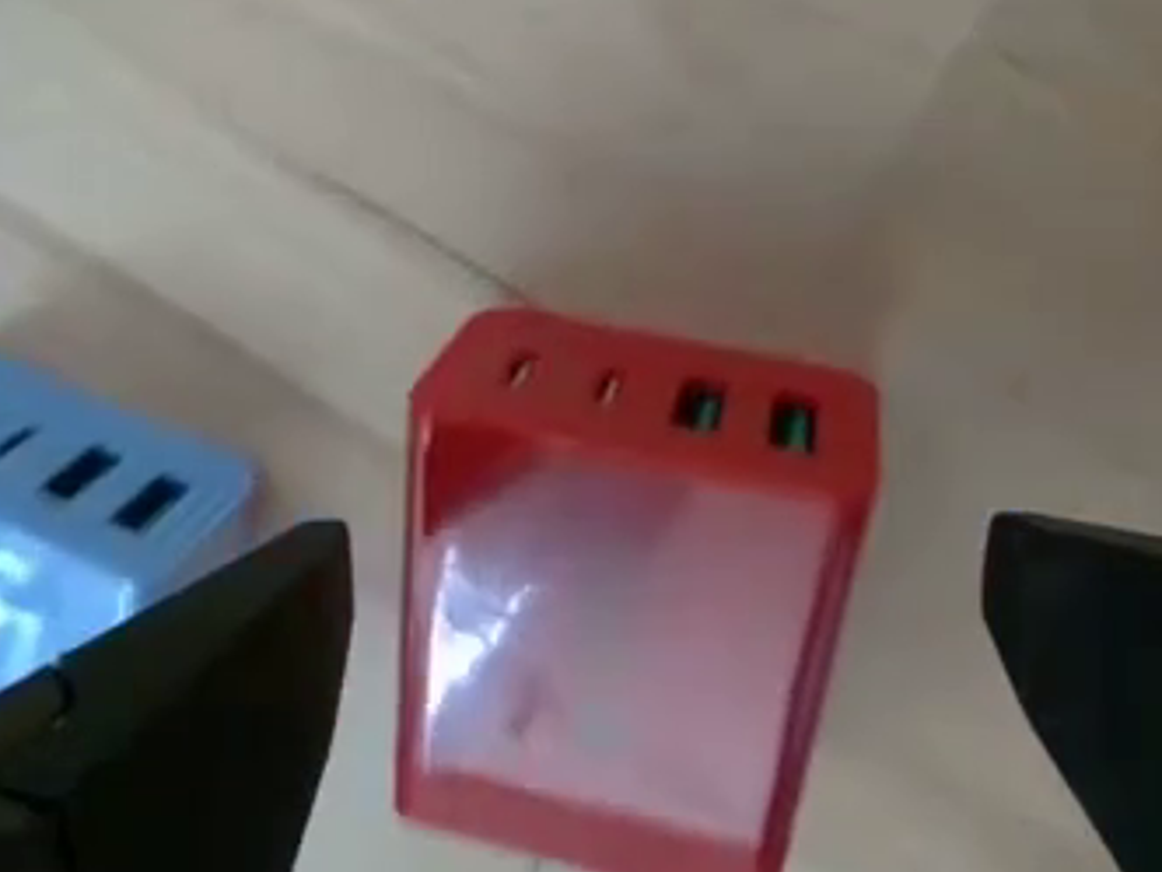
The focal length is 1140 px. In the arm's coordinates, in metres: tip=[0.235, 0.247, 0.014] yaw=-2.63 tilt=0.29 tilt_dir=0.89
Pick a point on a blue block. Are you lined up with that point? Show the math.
Blue block: at (26, 555)
Where the gripper would land: (686, 573)
Offset right in the picture ≈ -0.076 m
Offset up in the picture ≈ -0.011 m
Picture right, in the arm's axes = (cos(yaw), sin(yaw)) = (cos(-2.63), sin(-2.63)) = (-0.872, -0.490)
Picture up, in the arm's axes = (-sin(yaw), cos(yaw)) = (0.490, -0.872)
Move = offset right × picture right + offset up × picture up = -0.076 × (-0.872, -0.490) + (-0.011) × (0.490, -0.872) = (0.061, 0.047) m
Goal = tip + move = (0.235, 0.247) + (0.061, 0.047) = (0.296, 0.294) m
Distance to move = √(0.061² + 0.047²) = 0.077 m
Lined up (within 0.02 m)? 0.077 ≥ 0.02, so no
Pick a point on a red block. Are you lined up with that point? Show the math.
Red block: at (635, 642)
Where the gripper would land: (686, 573)
Offset right in the picture ≈ -0.005 m
Offset up in the picture ≈ -0.009 m
Picture right, in the arm's axes = (cos(yaw), sin(yaw)) = (cos(-2.63), sin(-2.63)) = (-0.872, -0.490)
Picture up, in the arm's axes = (-sin(yaw), cos(yaw)) = (0.490, -0.872)
Move = offset right × picture right + offset up × picture up = -0.005 × (-0.872, -0.490) + (-0.009) × (0.490, -0.872) = (0.000, 0.010) m
Goal = tip + move = (0.235, 0.247) + (0.000, 0.010) = (0.235, 0.257) m
Distance to move = √(0.000² + 0.010²) = 0.010 m
Lined up (within 0.02 m)? 0.010 < 0.02, so yes
